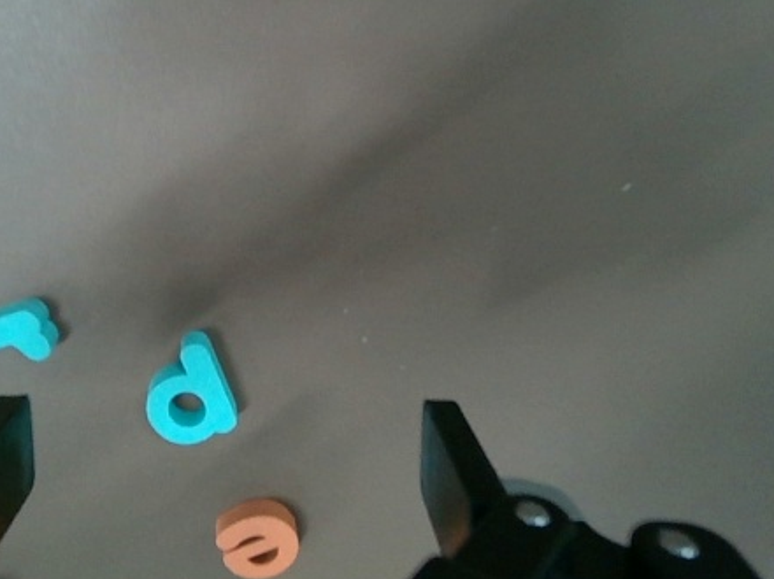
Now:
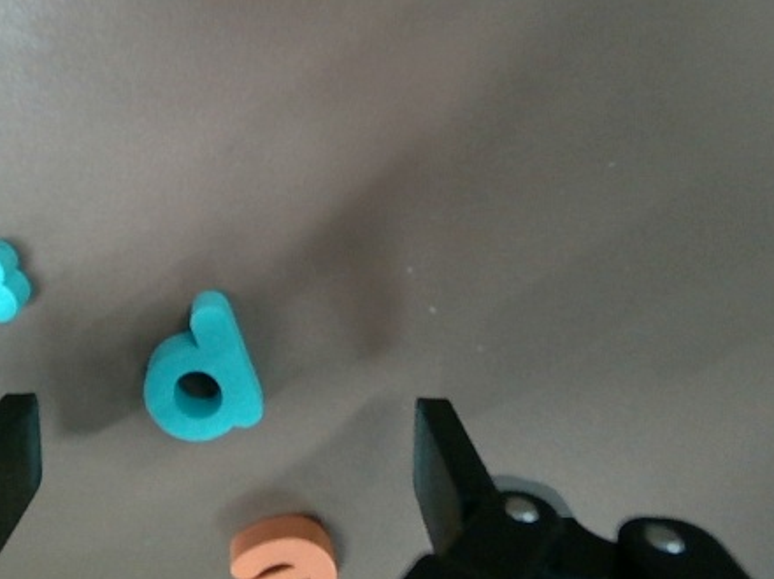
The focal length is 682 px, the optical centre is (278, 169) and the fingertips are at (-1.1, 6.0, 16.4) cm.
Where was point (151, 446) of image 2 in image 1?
[152, 451]
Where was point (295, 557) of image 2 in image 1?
[266, 530]
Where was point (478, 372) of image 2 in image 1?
[400, 386]
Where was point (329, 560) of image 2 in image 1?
[292, 533]
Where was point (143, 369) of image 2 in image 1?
[145, 392]
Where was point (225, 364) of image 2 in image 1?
[207, 385]
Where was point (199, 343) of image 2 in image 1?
[187, 370]
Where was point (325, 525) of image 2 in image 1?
[290, 505]
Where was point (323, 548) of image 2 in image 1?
[288, 523]
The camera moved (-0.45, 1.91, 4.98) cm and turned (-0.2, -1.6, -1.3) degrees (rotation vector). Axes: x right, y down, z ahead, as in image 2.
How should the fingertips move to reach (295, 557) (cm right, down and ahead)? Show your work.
Same point in image 1: (266, 530)
Lens distortion: small
Corrected for the turn = (266, 530) rotated by (0.2, 1.6, 1.3) degrees = (277, 527)
Disparity in y = 527 - 557 = -30 px
Pixels from centre = 527 - 169 = 358 px
Depth = (focal length · move down - pixels from centre · move ahead) / disparity = (682 · 1.91 - 358 · 4.98) / (-30) = (1302.62 - 1782.84) / (-30) = -480.22 / (-30) = 16.0 cm
Right of the camera = (x - centre x) · depth / focal length = (295 - 278) · 16.0 / 682 = 0.4 cm
Down from the camera = (y - centre y) · depth / focal length = (557 - 169) · 16.0 / 682 = 9.1 cm
Offset = (right, down, depth) - fingertips = (0.4, 9.1, 16.0) - (-1.1, 6.0, 16.4) = (1.5, 3.1, -0.4) cm
Between the fingers? no
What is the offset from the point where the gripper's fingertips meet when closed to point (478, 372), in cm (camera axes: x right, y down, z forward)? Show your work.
Same point in image 1: (400, 386)
Lens distortion: small
Corrected for the turn = (400, 386) rotated by (0.2, 1.6, 1.3) degrees = (415, 387)
Disparity in x = 415 - 478 = -63 px
Pixels from centre = 415 - 278 = 137 px
Depth = (focal length · move right - pixels from centre · move ahead) / disparity = (682 · (-0.45) - 137 · 4.98) / (-63) = (-306.9 - 682.26) / (-63) = -989.16 / (-63) = 15.7 cm
Right of the camera = (x - centre x) · depth / focal length = (478 - 278) · 15.7 / 682 = 4.6 cm
Down from the camera = (y - centre y) · depth / focal length = (372 - 169) · 15.7 / 682 = 4.7 cm
Offset = (right, down, depth) - fingertips = (4.6, 4.7, 15.7) - (-1.1, 6.0, 16.4) = (5.7, -1.3, -0.7) cm
Between the fingers? no
